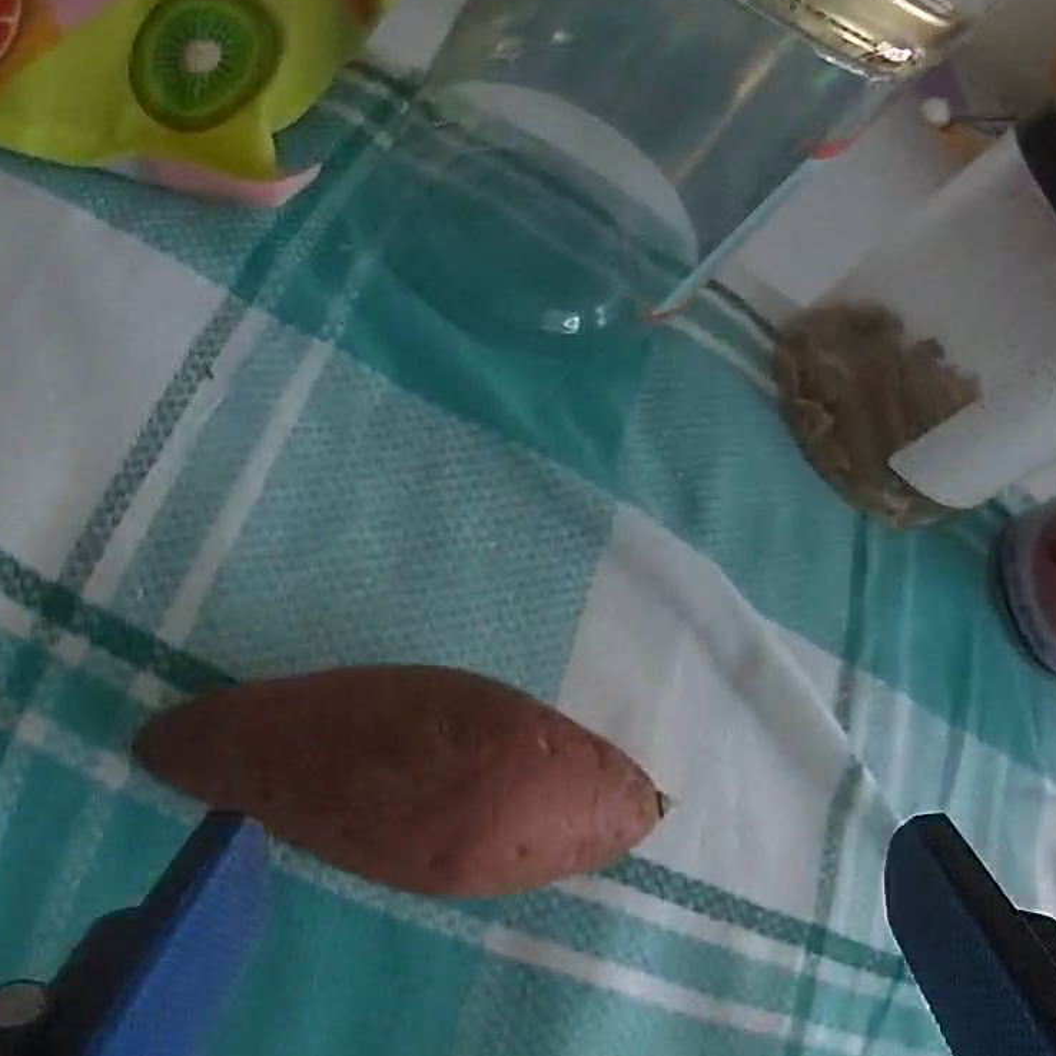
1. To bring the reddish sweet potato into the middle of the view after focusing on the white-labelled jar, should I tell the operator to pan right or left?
left
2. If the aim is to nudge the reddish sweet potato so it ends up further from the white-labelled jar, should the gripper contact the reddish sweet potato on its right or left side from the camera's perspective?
right
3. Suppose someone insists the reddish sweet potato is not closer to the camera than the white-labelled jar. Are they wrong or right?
wrong
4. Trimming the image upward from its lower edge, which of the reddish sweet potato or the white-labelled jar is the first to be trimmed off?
the reddish sweet potato
